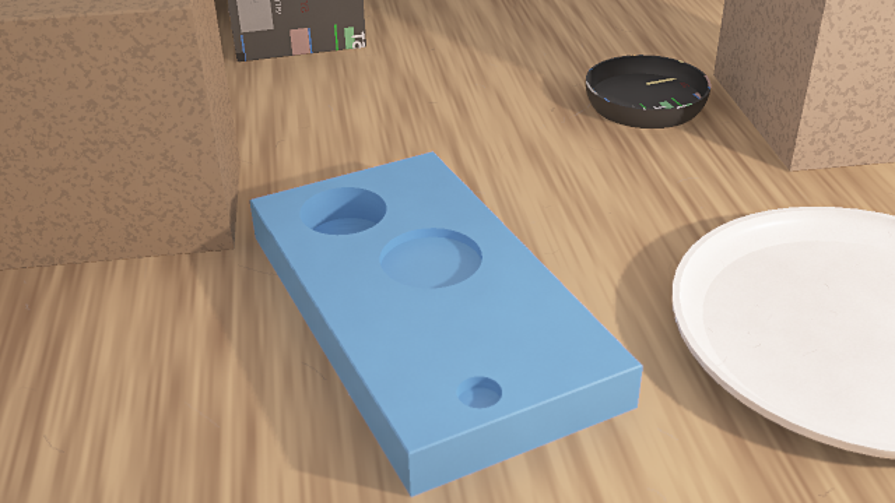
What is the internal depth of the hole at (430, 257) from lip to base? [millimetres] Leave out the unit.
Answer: 4
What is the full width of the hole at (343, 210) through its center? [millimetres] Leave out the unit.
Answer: 33
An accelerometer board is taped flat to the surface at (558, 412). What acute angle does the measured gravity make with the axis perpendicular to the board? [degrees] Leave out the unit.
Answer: 90
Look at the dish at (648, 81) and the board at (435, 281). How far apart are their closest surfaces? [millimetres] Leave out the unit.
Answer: 97
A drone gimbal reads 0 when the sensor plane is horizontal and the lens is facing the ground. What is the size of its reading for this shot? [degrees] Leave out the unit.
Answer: 54
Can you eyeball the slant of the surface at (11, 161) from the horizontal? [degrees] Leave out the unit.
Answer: 90
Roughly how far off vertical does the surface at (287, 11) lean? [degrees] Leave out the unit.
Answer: 0
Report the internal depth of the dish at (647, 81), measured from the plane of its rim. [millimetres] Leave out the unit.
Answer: 9
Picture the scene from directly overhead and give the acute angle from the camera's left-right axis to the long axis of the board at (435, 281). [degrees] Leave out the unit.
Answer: 64
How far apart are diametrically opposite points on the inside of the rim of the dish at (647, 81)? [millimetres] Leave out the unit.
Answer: 57
